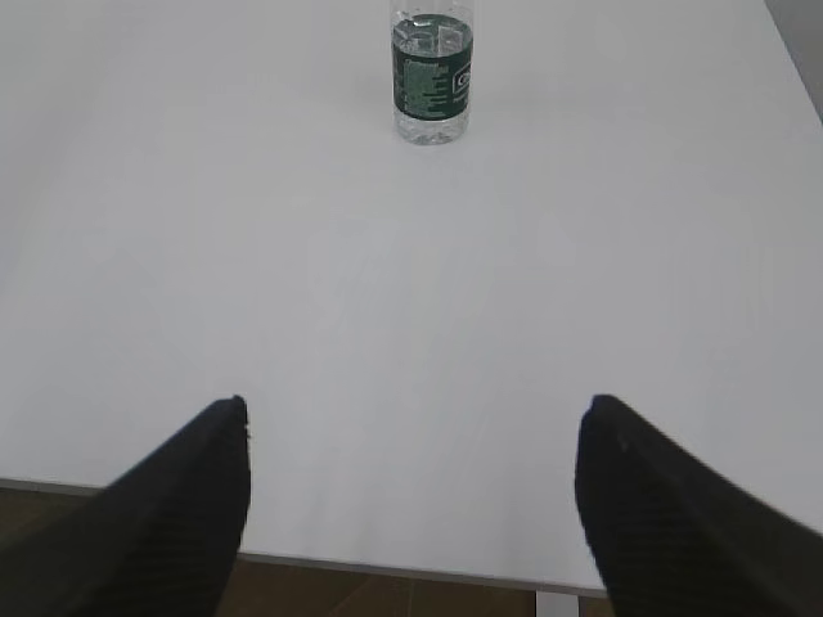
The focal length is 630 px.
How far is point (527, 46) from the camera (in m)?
0.591
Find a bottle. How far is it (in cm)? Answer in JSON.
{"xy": [432, 35], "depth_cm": 43.6}
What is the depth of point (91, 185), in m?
0.480
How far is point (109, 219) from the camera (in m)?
0.459
